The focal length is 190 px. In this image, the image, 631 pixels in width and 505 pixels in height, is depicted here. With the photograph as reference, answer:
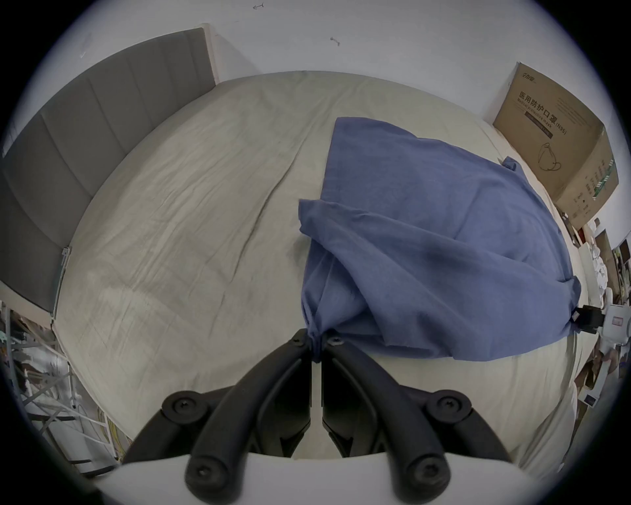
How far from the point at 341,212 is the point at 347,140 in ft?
0.514

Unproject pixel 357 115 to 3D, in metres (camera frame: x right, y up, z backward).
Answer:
(0.082, 0.272, -0.298)

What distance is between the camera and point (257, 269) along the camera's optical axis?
0.505ft

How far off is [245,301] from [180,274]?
7.7 cm

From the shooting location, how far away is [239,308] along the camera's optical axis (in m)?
0.138

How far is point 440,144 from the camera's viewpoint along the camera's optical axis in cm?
26.0

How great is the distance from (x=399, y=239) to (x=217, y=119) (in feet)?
1.430

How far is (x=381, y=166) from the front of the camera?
0.219m

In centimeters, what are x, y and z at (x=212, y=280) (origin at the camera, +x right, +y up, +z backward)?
(-9.1, -2.4, -14.8)

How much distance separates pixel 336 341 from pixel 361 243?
8.7cm

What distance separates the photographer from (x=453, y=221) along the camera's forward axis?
180mm

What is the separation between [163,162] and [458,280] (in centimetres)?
47.6

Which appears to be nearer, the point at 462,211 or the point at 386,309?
the point at 386,309

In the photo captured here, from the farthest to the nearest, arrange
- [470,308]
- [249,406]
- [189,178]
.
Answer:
1. [189,178]
2. [470,308]
3. [249,406]

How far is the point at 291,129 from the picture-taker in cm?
26.4

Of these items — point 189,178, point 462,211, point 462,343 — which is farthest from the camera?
point 189,178

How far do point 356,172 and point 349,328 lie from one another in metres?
0.176

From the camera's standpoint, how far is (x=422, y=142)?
0.843ft

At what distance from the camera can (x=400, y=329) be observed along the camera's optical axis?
0.392ft

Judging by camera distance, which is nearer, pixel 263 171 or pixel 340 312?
pixel 340 312

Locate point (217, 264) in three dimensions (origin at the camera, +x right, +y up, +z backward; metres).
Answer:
(-0.089, -0.010, -0.155)

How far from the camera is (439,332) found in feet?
0.386

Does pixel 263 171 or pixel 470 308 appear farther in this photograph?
pixel 263 171
